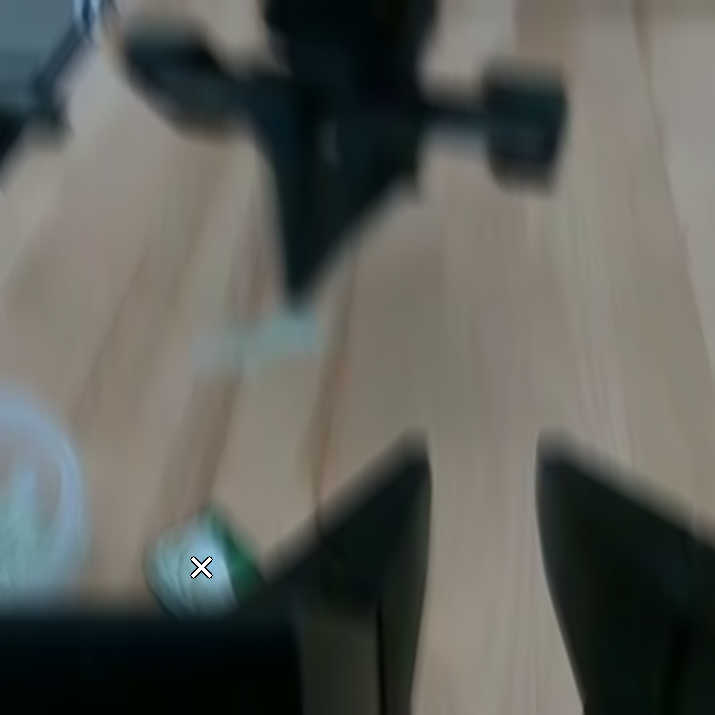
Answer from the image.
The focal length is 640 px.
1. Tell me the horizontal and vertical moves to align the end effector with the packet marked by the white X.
It needs 9.8 cm to the left and 11.0 cm down.
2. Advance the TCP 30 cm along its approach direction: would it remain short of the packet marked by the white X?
no
